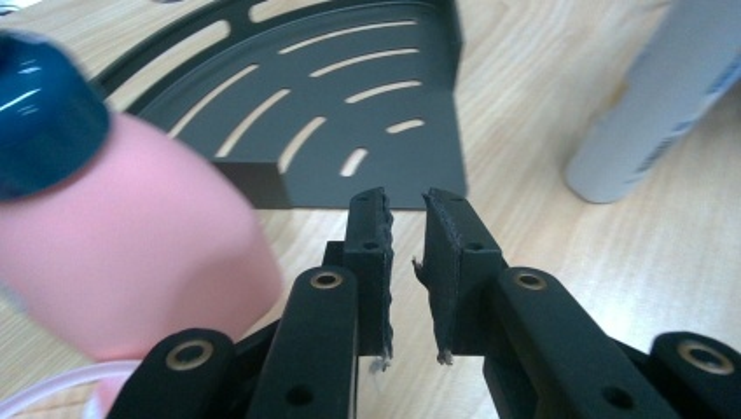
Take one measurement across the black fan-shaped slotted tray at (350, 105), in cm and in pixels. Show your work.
Actual size ≈ 22.1 cm
Edges: (119, 105), (453, 105)
Apparent size = 453 - 119 = 334 px
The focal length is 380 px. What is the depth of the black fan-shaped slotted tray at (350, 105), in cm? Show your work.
Depth = focal length · actual size / apparent size = 380 · 22.1 / 334 = 25.1 cm
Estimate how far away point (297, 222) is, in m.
0.210
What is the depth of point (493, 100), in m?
0.266
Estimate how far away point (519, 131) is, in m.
0.249
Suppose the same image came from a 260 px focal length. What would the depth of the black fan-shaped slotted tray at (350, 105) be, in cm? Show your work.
Depth = focal length · actual size / apparent size = 260 · 22.1 / 334 = 17.2 cm
